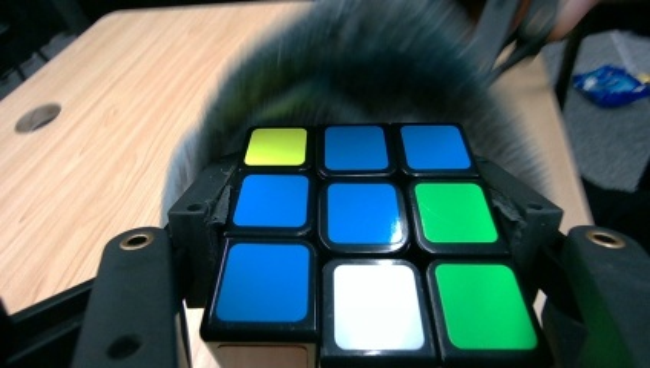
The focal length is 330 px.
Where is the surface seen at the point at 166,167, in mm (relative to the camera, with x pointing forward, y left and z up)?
(288, 138, 14)

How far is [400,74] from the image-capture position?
120 millimetres

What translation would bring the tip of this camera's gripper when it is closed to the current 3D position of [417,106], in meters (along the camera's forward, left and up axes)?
(0.015, -0.025, 0.032)

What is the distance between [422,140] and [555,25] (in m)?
0.07

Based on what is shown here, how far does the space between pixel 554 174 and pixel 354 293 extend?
224 millimetres

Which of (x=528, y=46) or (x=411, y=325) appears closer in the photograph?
(x=411, y=325)

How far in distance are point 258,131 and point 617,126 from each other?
4.548 ft

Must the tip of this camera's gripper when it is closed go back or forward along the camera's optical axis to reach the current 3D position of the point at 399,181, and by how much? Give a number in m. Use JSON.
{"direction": "back", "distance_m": 0.027}

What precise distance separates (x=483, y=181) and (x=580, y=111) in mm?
1372

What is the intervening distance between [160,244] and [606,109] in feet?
4.83

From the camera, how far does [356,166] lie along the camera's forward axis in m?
0.09

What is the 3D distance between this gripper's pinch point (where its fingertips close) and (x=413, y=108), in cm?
4.2

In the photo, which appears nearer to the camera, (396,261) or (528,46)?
(396,261)

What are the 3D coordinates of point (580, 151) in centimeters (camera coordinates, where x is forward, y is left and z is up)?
(103.2, -79.8, 10.4)

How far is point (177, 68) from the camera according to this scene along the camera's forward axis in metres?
0.39

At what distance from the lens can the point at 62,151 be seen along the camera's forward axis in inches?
12.78

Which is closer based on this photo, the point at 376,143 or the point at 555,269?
the point at 555,269

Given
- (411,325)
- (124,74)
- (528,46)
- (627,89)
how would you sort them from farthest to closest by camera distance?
1. (627,89)
2. (124,74)
3. (528,46)
4. (411,325)

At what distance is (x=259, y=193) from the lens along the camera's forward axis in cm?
8.1

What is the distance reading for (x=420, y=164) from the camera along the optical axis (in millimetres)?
85

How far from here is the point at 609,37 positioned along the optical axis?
139.7 cm

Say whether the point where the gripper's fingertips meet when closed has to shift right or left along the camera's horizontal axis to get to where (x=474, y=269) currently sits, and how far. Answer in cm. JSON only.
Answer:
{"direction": "right", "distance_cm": 2.0}

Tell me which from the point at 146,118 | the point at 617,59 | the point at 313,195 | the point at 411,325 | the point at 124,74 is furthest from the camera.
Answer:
the point at 617,59

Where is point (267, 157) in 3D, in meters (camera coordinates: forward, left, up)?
(0.090, 0.016, 0.007)

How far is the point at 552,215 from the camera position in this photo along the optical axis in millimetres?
69

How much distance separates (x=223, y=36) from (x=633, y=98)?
4.487 feet

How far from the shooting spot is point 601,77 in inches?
46.21
